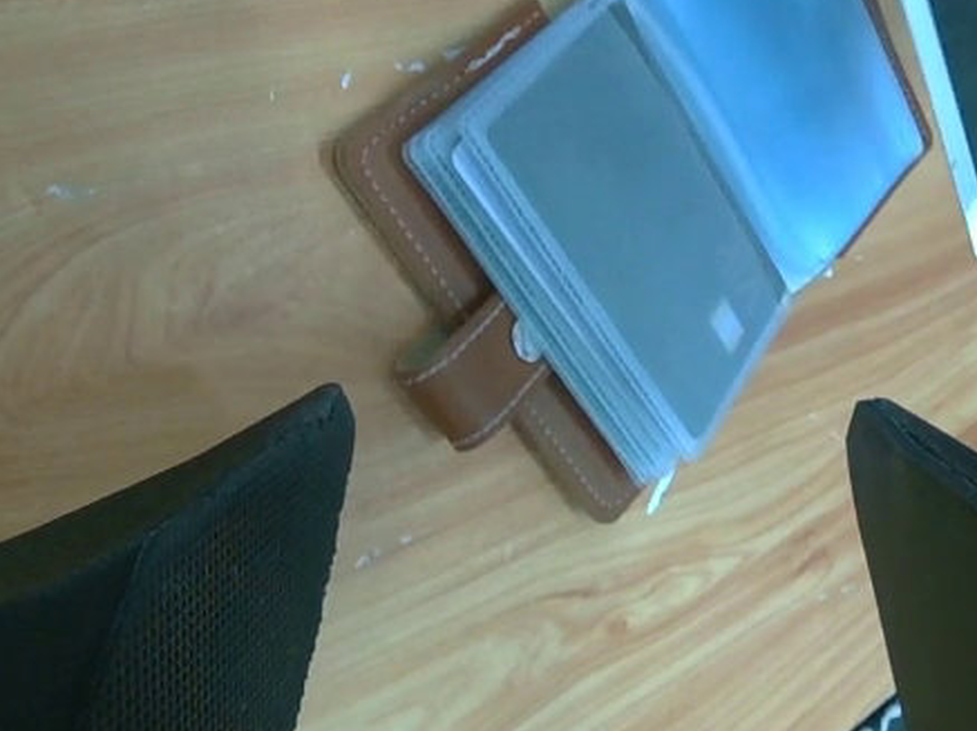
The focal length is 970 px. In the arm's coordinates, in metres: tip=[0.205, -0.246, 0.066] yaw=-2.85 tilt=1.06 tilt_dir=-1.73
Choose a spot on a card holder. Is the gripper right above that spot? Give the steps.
Card holder: pixel (481, 383)
Where the gripper would land: (449, 396)
Offset right in the picture ~ 0.007 m
Offset up in the picture ~ 0.002 m
Picture right, in the arm's axes = (cos(yaw), sin(yaw)) = (cos(-2.85), sin(-2.85)) = (-0.958, -0.287)
Picture up, in the arm's axes = (-sin(yaw), cos(yaw)) = (0.287, -0.958)
Move = offset right * picture right + offset up * picture up = 0.007 * (-0.958, -0.287) + 0.002 * (0.287, -0.958) = (-0.006, -0.004) m
Target = tip + move = (0.205, -0.246) + (-0.006, -0.004) = (0.199, -0.250) m
Length of the move = sqrt((-0.006)**2 + (-0.004)**2) = 0.007 m
Lined up (within 0.02 m)? 0.007 < 0.02, so yes
